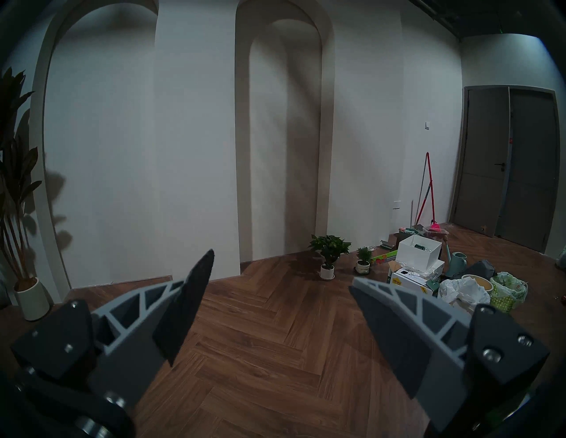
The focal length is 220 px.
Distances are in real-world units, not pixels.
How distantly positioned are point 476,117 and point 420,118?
126.4 cm

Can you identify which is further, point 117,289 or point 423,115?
point 423,115

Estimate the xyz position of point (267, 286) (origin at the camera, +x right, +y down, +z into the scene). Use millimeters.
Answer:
(-86, 474, 1509)

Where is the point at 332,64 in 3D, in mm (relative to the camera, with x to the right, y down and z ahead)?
(421, -1247, 1585)

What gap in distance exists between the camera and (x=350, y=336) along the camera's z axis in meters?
1.069

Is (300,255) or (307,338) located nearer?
(307,338)

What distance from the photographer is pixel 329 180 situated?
1828mm

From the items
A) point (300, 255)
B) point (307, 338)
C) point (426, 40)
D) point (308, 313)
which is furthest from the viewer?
point (426, 40)

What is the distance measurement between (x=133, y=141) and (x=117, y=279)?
100.8 centimetres

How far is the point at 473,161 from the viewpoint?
109.95 inches

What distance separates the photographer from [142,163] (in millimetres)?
1363

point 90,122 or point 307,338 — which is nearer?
point 307,338

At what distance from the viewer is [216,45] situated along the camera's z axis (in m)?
1.197

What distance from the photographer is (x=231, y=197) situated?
1.484 m

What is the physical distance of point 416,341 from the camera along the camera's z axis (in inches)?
2.50

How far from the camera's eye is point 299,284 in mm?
1536

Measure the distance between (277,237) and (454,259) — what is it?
145.7 cm

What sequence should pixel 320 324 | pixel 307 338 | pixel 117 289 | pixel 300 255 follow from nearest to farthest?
pixel 307 338 < pixel 320 324 < pixel 117 289 < pixel 300 255

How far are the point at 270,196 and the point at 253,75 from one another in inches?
37.29

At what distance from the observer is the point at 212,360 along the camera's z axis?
2.977 ft

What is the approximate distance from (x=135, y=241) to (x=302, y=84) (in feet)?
5.865

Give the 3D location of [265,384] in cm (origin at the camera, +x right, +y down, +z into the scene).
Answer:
(-5.8, 67.5, 81.3)

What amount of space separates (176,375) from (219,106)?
1.467m
